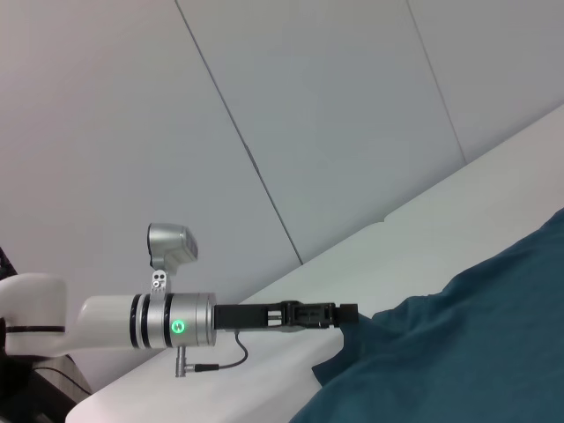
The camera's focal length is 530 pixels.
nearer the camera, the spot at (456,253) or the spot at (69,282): the spot at (456,253)
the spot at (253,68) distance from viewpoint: 0.865 metres
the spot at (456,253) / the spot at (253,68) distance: 0.430 metres
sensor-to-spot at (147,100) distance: 0.818 metres
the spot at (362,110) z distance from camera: 0.945 metres
